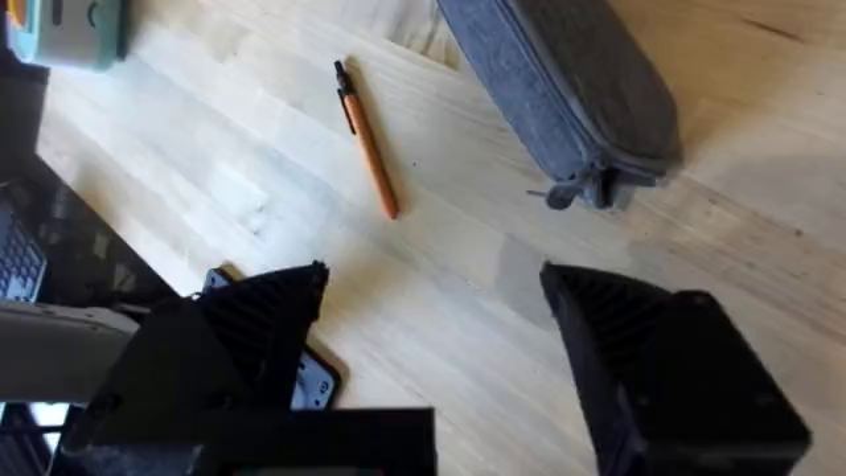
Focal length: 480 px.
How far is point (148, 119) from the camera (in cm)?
57.5
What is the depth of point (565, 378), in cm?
34.5
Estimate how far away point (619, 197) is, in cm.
31.7
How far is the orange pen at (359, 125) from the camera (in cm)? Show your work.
Physical span ~ 14.4 cm
Edges: (336, 63), (393, 218)
Apparent span = sqrt((393 - 336)**2 + (218 - 63)**2) = 165 px
Depth = focal length * physical span / apparent span = 480 * 14.4 / 165 = 41.9 cm
